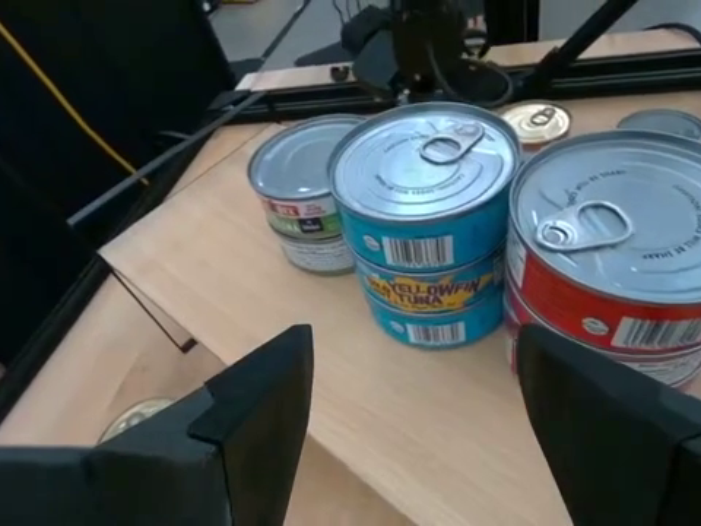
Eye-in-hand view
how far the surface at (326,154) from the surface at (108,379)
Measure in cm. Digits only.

35.9

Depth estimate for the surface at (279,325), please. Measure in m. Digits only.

0.293

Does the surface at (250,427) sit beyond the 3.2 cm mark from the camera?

Yes.

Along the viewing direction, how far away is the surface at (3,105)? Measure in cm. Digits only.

159.4

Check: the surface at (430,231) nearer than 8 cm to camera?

No.

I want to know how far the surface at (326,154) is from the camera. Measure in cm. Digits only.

28.6

